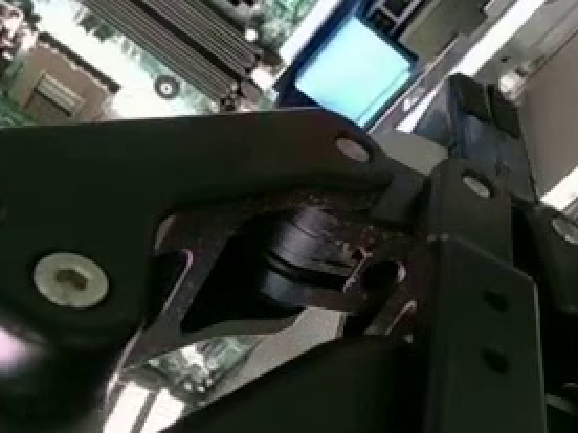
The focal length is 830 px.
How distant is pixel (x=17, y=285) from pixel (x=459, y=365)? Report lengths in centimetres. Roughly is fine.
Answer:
4 centimetres
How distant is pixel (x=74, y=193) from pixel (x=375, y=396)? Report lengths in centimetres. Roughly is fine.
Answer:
4 centimetres
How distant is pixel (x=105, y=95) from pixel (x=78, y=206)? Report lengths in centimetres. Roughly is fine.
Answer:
33 centimetres
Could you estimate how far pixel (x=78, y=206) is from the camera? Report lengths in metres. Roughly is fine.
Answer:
0.08 metres
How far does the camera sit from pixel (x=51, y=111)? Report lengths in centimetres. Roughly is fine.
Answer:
41 centimetres
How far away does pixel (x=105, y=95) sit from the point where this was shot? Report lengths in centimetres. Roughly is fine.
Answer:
40 centimetres
